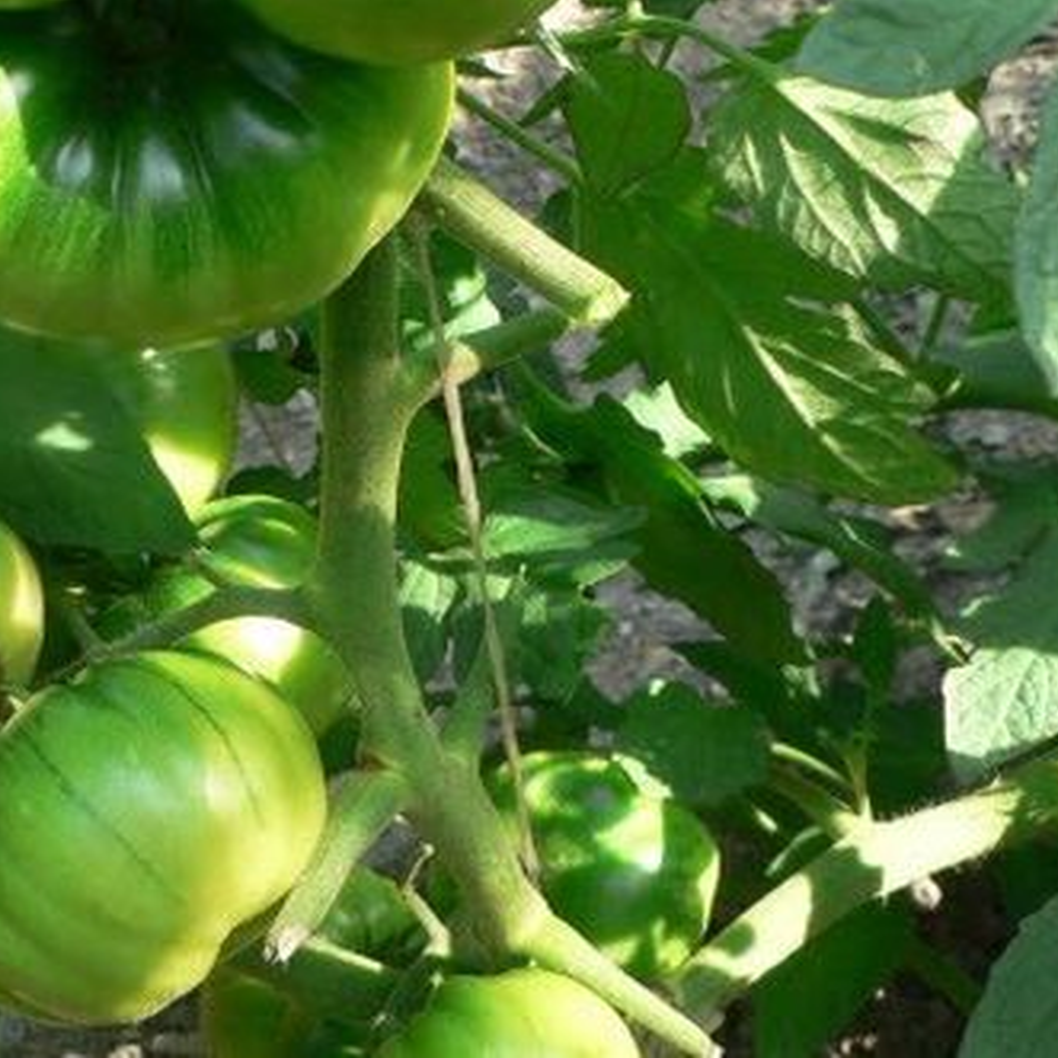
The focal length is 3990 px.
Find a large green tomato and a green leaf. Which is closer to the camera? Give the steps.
Large green tomato: at (116, 164), depth: about 61.3 cm
Green leaf: at (765, 350), depth: about 75.5 cm
Comparison: 61.3 < 75.5
Closer to the camera: large green tomato
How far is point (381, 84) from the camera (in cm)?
61.4
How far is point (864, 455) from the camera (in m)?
0.755
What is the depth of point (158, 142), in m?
0.615
